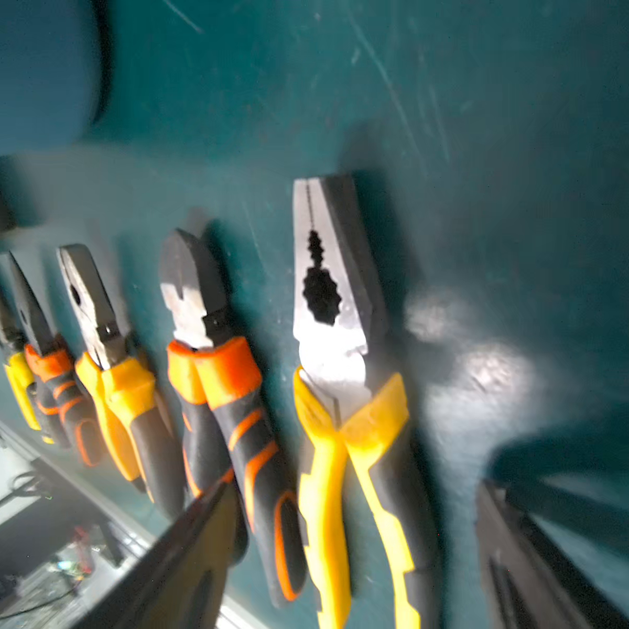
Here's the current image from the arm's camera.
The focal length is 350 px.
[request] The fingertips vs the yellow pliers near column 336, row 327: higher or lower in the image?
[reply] Lower
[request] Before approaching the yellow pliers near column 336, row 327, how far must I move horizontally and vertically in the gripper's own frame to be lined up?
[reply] Left 3 mm, then up 45 mm
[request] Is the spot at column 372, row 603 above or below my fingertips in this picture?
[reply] Below
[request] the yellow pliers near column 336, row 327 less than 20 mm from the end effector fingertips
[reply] No
